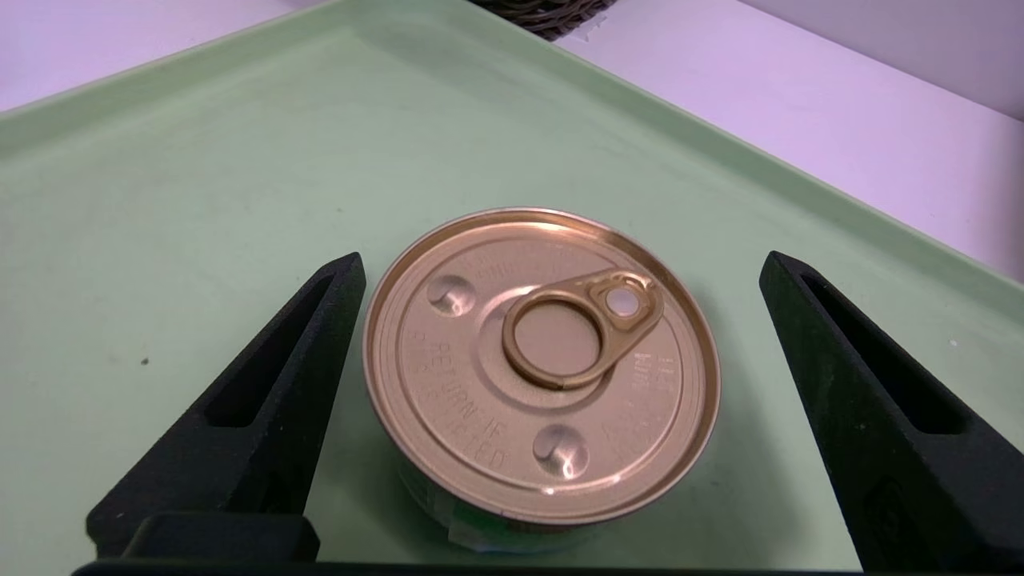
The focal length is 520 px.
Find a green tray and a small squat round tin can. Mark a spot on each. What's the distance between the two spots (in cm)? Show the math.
Green tray: at (378, 117), depth ≈ 18.8 cm
Small squat round tin can: at (542, 357), depth ≈ 9.5 cm
Difference across the image ≈ 9.3 cm
Depth difference = 18.8 − 9.5 = 9.3 cm
Distance = √(difference across the image² + depth difference²) = √(9.3² + 9.3²) = 13.2 cm
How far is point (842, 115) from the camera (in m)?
0.241
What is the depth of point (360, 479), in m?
0.111
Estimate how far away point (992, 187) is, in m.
0.221
